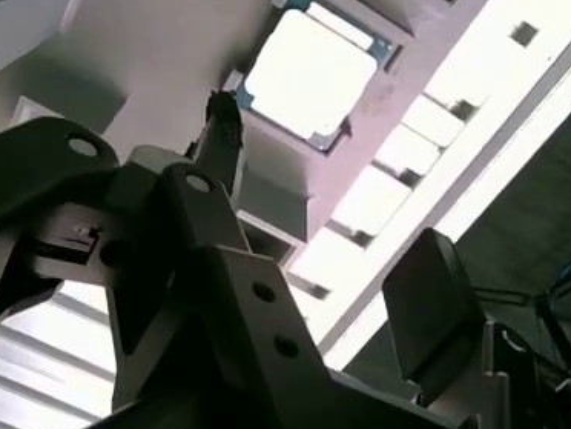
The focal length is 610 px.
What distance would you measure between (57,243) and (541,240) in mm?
1321

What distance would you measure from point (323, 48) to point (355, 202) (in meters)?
0.085

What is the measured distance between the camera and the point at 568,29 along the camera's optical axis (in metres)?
0.256

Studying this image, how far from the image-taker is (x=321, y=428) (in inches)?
2.81

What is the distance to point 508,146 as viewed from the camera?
0.282 metres

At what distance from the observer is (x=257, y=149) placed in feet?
0.916

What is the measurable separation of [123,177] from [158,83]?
161mm

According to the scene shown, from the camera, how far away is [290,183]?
0.287 m

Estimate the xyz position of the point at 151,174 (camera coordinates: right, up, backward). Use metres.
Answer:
(-0.026, 0.008, -0.118)

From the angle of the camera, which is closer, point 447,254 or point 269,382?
point 269,382

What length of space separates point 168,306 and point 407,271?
73 mm

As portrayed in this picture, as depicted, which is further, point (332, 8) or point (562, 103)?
point (562, 103)

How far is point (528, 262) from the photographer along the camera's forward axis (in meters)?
1.316

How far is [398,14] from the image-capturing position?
0.811 ft

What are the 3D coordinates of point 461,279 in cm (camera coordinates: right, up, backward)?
(4.0, -1.5, -13.9)

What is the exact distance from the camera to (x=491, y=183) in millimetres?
291

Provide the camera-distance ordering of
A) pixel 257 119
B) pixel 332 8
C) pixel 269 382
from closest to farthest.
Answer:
pixel 269 382 < pixel 332 8 < pixel 257 119

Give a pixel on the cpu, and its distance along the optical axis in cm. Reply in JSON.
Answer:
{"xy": [309, 77], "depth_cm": 24.6}
